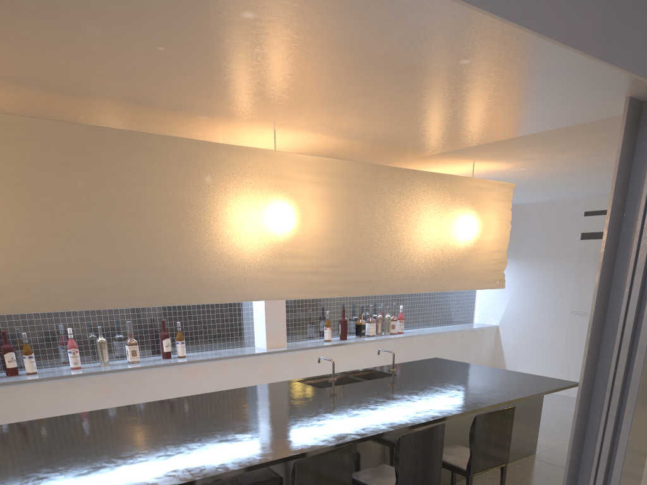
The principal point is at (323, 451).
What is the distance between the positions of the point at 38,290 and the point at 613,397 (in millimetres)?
1496

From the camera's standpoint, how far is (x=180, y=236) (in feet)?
4.62

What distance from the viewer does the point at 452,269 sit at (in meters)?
2.07

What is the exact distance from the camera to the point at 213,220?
144 centimetres

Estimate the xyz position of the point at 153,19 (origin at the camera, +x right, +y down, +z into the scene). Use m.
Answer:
(-0.27, -0.69, 0.83)

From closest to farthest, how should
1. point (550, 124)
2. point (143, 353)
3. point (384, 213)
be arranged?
point (550, 124), point (384, 213), point (143, 353)

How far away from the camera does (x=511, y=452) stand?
2340 mm

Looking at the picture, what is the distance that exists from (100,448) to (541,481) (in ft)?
5.55

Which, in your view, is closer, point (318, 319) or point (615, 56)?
point (615, 56)

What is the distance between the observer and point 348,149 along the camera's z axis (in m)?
1.79

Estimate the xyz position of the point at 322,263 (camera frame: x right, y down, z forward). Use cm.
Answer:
(0, -62, 170)

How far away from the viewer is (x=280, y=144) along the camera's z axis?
171 centimetres

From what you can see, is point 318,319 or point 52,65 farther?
point 318,319

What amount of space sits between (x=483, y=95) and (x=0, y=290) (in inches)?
47.8

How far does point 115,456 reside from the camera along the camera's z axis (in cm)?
140

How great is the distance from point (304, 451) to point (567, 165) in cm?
171

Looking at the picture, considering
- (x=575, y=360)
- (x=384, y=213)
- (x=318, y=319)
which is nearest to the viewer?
(x=384, y=213)

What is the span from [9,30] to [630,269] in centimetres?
139

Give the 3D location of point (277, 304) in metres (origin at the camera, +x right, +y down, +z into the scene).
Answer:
(-0.25, -0.79, 2.80)

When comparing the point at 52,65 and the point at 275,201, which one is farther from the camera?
the point at 275,201

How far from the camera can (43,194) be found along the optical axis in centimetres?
120

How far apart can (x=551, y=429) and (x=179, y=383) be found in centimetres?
198

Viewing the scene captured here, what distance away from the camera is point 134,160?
1.29 metres
